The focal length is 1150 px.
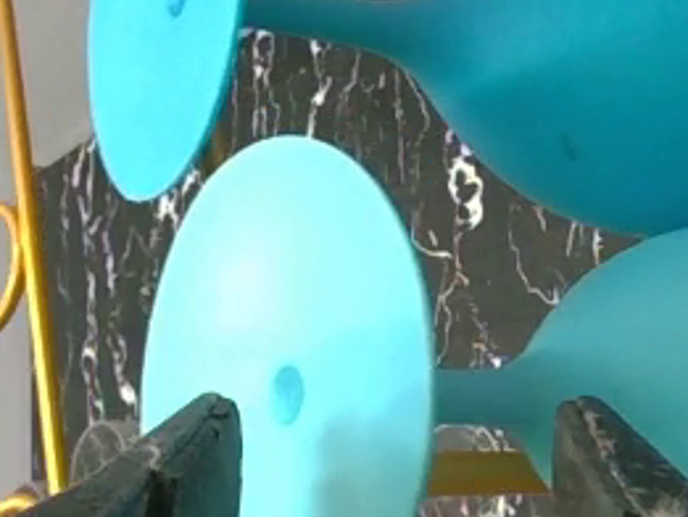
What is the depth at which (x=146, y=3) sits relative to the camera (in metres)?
0.223

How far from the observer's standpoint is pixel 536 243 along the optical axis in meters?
0.592

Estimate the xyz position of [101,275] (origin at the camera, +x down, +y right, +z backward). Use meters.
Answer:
(0.015, -0.199, -0.974)

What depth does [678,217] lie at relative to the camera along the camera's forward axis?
0.248 meters

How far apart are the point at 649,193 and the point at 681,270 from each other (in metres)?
0.030

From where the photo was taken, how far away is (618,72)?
0.229 m

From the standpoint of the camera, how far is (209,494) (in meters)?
0.126

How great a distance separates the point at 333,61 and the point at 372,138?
7.1 centimetres

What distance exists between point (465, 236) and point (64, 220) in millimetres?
512

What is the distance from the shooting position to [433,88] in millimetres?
240

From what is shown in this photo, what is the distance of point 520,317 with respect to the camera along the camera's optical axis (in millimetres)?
594

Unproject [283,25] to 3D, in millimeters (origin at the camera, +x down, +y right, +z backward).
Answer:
(-44, -11, -219)

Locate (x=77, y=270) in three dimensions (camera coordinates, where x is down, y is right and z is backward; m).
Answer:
(0.011, -0.226, -1.011)

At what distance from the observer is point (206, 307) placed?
0.610 ft

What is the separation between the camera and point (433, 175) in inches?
26.12
